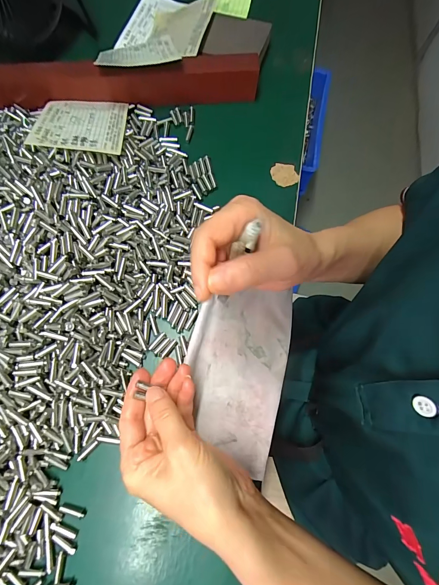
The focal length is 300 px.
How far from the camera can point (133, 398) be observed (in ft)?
0.702

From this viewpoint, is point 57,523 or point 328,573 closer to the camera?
point 328,573

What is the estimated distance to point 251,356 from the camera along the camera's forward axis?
27.3cm

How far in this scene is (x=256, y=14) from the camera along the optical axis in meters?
0.473

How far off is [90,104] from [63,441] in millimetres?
362

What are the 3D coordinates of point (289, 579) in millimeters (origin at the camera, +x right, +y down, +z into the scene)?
(41, 171, 171)

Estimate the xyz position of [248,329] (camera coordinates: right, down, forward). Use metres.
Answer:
(0.025, 0.036, 0.281)

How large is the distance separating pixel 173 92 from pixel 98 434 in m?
0.372

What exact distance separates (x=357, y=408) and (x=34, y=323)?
0.263m

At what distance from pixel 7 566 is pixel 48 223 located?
0.911 feet

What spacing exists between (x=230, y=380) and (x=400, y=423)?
0.134 meters

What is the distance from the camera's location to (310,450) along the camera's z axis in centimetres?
31.8

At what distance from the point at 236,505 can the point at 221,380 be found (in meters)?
0.102

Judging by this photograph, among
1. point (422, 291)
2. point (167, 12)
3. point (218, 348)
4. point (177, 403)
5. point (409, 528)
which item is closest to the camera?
point (409, 528)

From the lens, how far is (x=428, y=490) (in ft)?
0.482

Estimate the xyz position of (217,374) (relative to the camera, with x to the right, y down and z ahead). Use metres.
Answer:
(-0.004, 0.075, 0.266)

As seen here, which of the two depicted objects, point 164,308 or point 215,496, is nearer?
point 215,496

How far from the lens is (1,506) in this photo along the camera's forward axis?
213 mm

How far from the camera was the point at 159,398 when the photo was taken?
0.209 metres

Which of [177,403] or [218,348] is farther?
[218,348]

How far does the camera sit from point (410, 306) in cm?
19.0

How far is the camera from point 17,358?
232mm

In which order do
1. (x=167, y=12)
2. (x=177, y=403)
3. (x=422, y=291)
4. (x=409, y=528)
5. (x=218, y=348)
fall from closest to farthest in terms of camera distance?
(x=409, y=528) → (x=422, y=291) → (x=177, y=403) → (x=218, y=348) → (x=167, y=12)
